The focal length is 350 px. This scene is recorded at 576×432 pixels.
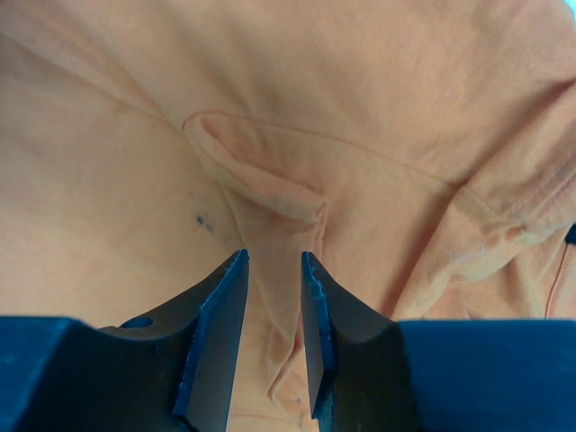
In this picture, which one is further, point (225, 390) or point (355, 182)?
point (355, 182)

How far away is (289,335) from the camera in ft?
0.582

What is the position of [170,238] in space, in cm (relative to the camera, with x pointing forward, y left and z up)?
(18.4, 6.1, -0.9)

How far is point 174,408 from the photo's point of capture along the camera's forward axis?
2.48 inches

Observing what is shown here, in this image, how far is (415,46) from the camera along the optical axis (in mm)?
151

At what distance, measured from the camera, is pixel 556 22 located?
128 mm

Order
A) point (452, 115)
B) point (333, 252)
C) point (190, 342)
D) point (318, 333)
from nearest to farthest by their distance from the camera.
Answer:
point (190, 342), point (318, 333), point (452, 115), point (333, 252)

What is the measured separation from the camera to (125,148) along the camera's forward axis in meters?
0.168

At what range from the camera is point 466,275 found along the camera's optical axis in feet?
0.531

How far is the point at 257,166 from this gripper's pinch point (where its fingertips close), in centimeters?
4.6

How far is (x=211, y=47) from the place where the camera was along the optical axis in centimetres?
15.2

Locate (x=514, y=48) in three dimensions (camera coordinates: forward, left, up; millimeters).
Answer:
(139, -90, 69)

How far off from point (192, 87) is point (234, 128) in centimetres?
2.6

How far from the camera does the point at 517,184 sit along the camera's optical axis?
138 mm

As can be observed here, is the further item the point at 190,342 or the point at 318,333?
the point at 318,333

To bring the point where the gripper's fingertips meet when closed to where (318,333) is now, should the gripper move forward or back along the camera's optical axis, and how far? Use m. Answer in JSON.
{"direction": "back", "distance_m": 0.061}

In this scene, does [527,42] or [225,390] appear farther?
[527,42]

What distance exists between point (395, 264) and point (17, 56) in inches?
7.96

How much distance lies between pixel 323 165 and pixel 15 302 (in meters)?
0.191

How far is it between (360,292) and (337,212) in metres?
0.047

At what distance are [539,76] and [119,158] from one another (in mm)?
186

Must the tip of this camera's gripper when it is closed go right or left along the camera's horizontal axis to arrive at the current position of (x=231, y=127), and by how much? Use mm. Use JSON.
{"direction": "left", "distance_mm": 20}

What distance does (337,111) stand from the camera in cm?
16.1

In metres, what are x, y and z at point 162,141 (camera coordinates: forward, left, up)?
(0.167, 0.060, 0.038)

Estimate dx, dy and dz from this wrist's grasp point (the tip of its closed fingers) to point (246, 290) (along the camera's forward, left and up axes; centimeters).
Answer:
(0.8, 1.2, -1.4)

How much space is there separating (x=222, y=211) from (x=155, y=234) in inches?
1.52

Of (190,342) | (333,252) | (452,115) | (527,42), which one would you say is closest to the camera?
(190,342)
